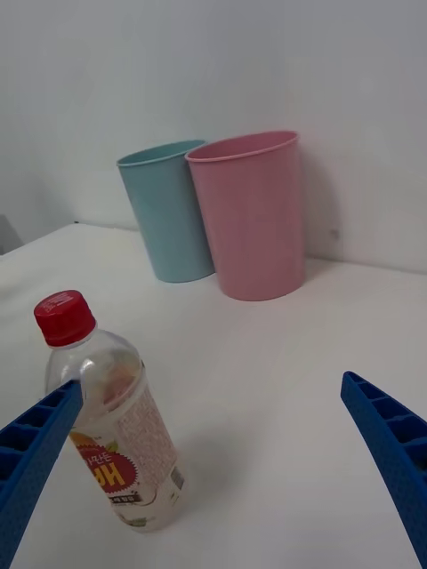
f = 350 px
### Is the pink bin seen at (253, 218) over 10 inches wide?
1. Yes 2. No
2. No

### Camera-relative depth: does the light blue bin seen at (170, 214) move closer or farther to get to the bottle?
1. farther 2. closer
2. closer

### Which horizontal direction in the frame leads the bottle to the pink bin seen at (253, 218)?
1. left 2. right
2. right

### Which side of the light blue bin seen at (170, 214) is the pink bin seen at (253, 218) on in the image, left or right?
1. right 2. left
1. right

